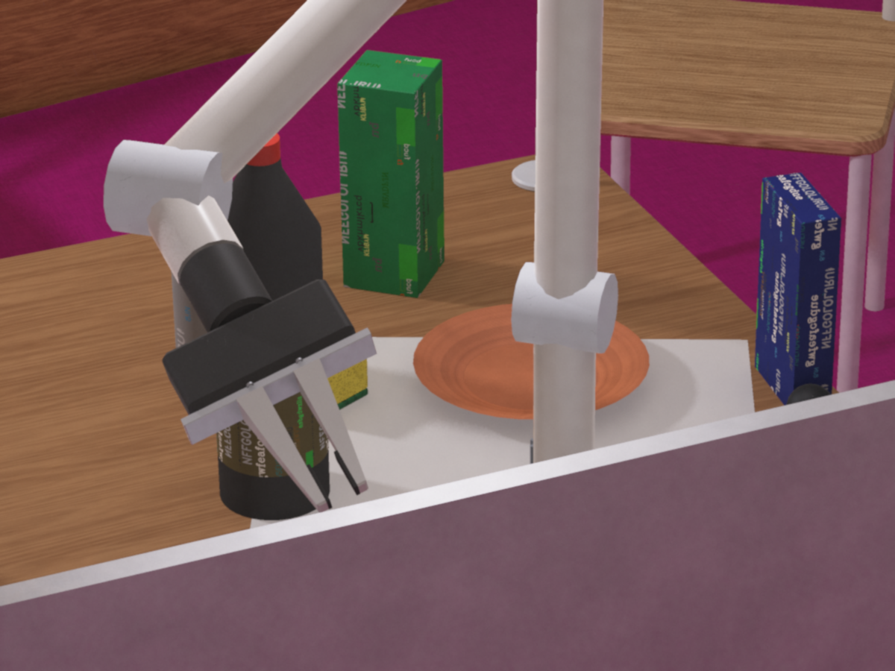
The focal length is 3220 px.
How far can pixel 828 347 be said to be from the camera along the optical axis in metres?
2.635

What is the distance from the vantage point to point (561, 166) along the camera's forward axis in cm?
233.6

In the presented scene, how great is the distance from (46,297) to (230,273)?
0.854 m

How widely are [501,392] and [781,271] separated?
0.255 m

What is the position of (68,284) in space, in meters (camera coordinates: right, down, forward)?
(-0.338, -0.046, 2.874)

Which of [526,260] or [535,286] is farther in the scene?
[526,260]

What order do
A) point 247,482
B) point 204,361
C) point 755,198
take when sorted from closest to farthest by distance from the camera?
point 204,361 < point 247,482 < point 755,198

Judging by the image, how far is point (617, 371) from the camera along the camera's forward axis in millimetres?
2704

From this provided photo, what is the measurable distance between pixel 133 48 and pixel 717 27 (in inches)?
51.13

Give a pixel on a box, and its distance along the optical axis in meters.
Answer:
[391, 173], 2.791 meters

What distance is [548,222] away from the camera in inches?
92.96

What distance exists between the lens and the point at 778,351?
266.7 cm

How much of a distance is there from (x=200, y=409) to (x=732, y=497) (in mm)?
352

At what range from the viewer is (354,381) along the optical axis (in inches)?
105.33

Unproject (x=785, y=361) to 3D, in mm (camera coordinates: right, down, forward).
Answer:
(279, 22, 2653)

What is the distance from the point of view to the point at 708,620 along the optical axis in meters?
2.110

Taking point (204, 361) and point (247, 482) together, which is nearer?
point (204, 361)

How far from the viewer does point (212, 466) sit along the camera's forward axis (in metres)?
2.599
